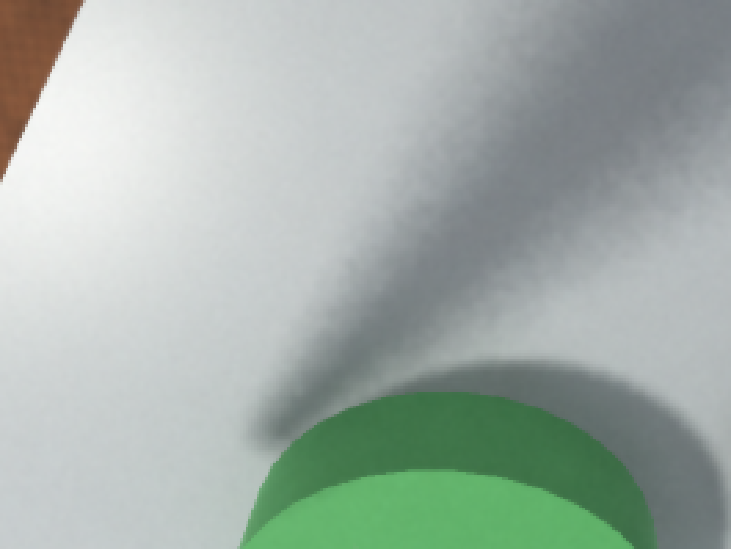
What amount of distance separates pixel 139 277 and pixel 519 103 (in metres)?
0.060

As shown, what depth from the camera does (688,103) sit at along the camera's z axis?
0.114 meters

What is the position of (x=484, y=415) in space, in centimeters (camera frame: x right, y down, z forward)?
(1.8, 2.1, 13.4)

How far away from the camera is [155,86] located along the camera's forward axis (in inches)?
4.87

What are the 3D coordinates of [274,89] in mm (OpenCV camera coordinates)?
(-11, -23, 122)

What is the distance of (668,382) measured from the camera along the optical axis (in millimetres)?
133

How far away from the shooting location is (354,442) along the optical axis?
0.134m

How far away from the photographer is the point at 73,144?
129mm

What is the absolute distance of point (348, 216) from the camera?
0.128 metres

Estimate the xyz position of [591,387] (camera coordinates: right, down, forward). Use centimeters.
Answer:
(3.4, 1.7, 13.5)

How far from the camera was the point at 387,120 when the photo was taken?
0.397ft

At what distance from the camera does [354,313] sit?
0.444 ft

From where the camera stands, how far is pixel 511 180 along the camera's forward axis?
122 millimetres
